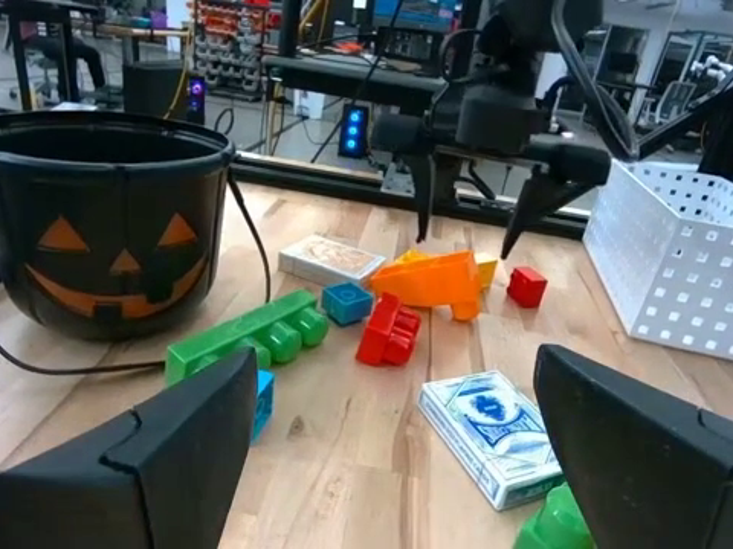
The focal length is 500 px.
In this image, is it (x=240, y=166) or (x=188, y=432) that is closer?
(x=188, y=432)

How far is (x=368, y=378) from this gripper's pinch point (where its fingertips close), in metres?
0.264

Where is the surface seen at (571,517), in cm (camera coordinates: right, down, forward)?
(9.9, 11.7, 23.7)

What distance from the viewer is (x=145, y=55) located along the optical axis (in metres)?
4.841

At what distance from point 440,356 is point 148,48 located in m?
5.448

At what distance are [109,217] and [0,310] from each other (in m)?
0.157

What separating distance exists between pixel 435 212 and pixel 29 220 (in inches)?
21.18

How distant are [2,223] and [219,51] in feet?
17.365

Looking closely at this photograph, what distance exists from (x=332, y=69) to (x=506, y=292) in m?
0.872

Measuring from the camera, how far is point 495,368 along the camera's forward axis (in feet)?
1.320

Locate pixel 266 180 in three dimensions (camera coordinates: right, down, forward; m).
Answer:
(-0.153, -0.143, 0.756)

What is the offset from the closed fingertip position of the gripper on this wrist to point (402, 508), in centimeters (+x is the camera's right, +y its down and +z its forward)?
(1.2, 10.9, 16.1)

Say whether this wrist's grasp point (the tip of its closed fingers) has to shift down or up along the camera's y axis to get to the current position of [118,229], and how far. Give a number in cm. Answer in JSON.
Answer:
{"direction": "up", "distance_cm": 4.9}

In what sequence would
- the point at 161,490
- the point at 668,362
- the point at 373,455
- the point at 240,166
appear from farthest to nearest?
1. the point at 240,166
2. the point at 668,362
3. the point at 373,455
4. the point at 161,490

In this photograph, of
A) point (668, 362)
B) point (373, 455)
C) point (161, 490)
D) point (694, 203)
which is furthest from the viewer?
point (694, 203)

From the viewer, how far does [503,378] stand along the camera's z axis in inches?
14.14

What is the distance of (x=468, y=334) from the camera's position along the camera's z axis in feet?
1.456

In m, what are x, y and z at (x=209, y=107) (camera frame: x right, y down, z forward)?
(-1.642, -1.751, 5.150)

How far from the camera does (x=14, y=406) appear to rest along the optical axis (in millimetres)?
293

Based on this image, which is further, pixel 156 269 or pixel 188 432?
pixel 156 269

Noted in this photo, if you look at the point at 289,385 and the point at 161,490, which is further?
the point at 289,385

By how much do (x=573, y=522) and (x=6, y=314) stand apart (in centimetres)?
41.2

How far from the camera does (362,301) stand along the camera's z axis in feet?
1.396

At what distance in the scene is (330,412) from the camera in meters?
0.329

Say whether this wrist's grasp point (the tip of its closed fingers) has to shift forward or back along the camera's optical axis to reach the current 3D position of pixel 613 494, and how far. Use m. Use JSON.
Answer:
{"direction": "back", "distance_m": 0.029}

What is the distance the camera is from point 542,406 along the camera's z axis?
4.07 inches

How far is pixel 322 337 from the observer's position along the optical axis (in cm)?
39.2
